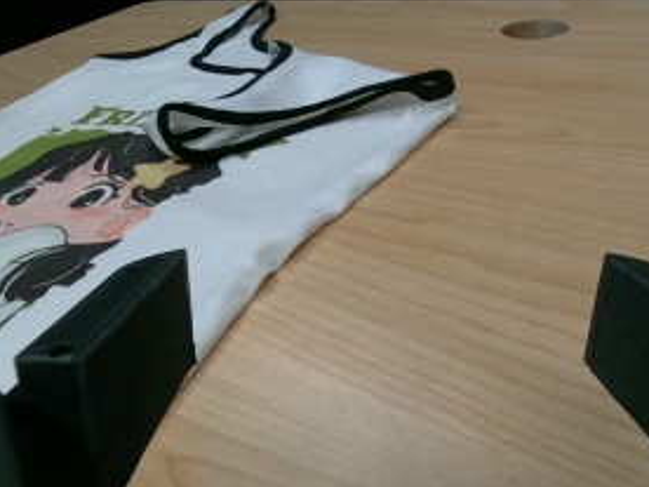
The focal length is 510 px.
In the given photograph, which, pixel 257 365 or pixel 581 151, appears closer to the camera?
pixel 257 365

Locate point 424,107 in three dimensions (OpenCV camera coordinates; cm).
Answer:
(5.6, -7.7, 28.5)

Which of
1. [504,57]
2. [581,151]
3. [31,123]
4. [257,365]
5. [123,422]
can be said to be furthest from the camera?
[31,123]

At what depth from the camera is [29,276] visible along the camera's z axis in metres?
0.22

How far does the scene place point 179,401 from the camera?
0.16 meters

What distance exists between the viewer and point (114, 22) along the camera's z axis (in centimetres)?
64.0

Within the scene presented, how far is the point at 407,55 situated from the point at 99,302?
34.9 cm

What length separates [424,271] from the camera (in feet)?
0.62

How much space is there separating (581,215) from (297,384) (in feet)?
0.43

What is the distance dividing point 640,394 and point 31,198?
0.29m

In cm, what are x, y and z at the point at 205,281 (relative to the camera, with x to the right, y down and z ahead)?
(-4.6, 1.4, 19.9)

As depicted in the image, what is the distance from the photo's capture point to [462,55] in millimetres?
362

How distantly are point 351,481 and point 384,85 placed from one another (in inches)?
8.78

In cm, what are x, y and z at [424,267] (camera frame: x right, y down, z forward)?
(3.8, 0.9, 19.2)

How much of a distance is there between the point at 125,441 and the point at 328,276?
0.13 metres

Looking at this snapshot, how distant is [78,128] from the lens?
35.9 centimetres

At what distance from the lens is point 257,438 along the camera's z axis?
0.15 meters

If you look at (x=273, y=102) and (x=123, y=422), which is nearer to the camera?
(x=123, y=422)

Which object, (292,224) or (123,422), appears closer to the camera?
(123,422)

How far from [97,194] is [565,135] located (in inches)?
9.62

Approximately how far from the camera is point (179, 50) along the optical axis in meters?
0.47

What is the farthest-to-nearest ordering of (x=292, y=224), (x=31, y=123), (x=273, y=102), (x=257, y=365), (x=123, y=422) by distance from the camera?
(x=31, y=123) > (x=273, y=102) > (x=292, y=224) > (x=257, y=365) > (x=123, y=422)

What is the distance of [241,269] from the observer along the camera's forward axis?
0.20 metres
